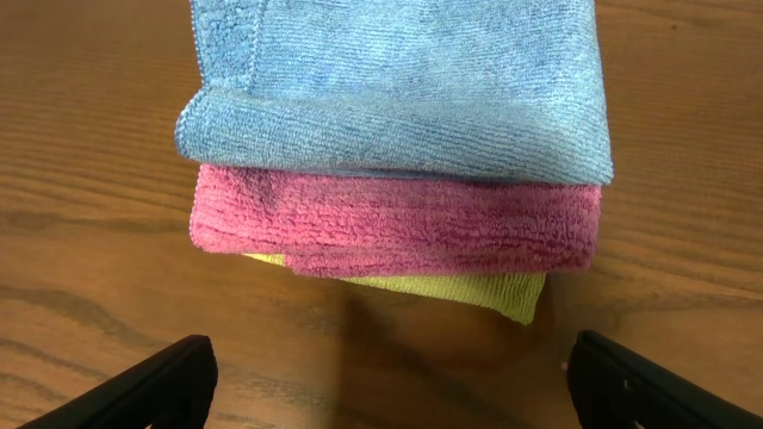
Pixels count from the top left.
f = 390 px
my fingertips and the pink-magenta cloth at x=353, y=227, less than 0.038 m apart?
No.
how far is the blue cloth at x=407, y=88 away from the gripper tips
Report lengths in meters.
0.093 m.
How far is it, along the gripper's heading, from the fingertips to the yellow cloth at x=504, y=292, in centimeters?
6.1 cm.
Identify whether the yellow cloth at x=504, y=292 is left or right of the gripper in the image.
Right.
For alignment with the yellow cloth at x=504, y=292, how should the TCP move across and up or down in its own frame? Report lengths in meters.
Right by 0.051 m, down by 0.028 m.
